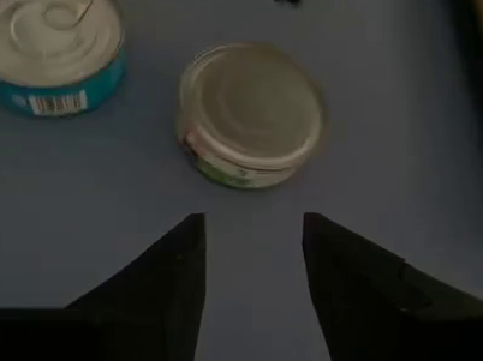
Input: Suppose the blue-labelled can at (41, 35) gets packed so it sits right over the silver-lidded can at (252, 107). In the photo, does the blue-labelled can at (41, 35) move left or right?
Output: right
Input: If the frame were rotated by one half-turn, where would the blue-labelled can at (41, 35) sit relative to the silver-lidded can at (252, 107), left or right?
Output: right
